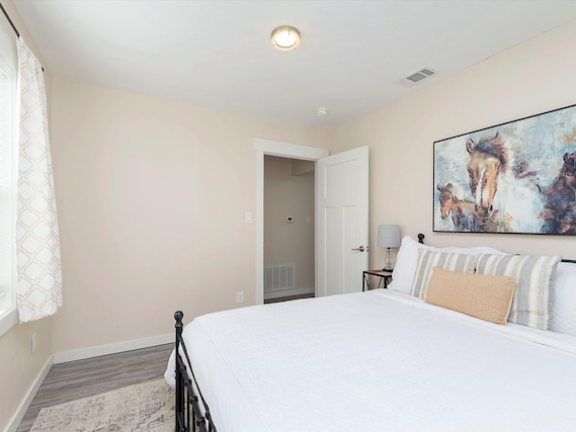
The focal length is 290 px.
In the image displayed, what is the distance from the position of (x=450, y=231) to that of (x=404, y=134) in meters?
1.06

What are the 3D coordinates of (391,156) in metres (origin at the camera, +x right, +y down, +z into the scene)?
(1.07, -0.62, 3.09)

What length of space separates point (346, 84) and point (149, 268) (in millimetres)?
2561

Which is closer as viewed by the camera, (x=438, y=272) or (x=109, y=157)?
(x=438, y=272)

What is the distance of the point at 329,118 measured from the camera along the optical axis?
353cm

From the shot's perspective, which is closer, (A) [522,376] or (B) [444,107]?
(A) [522,376]

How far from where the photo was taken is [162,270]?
2.90 metres

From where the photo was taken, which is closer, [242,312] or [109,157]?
[242,312]

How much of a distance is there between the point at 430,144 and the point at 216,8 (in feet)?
6.76

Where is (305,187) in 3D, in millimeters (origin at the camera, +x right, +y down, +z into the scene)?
(297, -505, 5232)

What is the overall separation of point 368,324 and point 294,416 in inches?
35.6

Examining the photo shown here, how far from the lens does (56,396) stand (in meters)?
1.99

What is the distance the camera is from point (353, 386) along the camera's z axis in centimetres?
100

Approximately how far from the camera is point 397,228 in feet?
9.38

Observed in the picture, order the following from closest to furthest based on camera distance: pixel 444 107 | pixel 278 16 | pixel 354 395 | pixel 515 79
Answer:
1. pixel 354 395
2. pixel 278 16
3. pixel 515 79
4. pixel 444 107

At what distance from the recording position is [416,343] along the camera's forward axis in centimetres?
138

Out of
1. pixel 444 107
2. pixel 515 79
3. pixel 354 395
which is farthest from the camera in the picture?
pixel 444 107

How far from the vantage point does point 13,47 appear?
166 centimetres

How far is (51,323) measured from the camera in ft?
7.95

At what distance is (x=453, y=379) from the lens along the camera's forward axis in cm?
107

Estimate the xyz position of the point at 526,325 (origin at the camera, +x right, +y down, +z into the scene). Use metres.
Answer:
(1.27, 0.58, 1.61)

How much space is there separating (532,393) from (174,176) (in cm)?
296

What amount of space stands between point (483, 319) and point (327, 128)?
288cm
